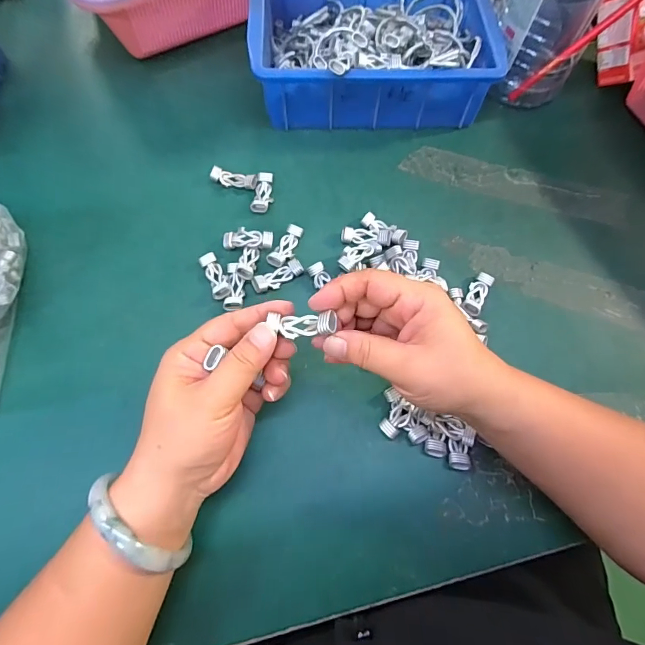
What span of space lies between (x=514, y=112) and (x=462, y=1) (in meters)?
0.134

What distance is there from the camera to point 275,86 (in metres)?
0.358

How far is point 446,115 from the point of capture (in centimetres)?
39.2

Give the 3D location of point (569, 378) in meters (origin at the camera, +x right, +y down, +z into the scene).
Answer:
(0.205, 0.045, 0.321)

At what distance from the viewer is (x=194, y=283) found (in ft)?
1.147

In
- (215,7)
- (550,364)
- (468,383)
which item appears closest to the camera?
(468,383)

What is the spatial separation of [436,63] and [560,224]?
193 millimetres

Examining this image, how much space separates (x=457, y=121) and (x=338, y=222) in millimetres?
177

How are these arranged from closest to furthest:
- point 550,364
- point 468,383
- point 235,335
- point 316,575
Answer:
1. point 468,383
2. point 235,335
3. point 316,575
4. point 550,364

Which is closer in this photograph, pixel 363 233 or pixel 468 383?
pixel 468 383

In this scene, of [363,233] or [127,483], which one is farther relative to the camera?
[363,233]

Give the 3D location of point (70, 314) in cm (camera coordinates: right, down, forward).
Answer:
(-20.7, -0.8, 33.8)

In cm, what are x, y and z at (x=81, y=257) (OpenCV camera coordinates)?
(-21.3, -5.9, 35.8)

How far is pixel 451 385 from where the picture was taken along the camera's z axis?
221 millimetres

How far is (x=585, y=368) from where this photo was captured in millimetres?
324

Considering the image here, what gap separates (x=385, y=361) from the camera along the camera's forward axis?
0.745 ft

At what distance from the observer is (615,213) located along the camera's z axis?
14.82 inches

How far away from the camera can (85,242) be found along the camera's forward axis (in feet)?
1.191

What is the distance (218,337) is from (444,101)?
324 millimetres

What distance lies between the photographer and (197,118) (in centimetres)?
41.6

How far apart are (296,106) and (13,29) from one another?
1.218 ft

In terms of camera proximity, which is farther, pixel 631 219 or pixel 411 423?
pixel 631 219

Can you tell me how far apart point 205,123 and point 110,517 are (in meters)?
0.370
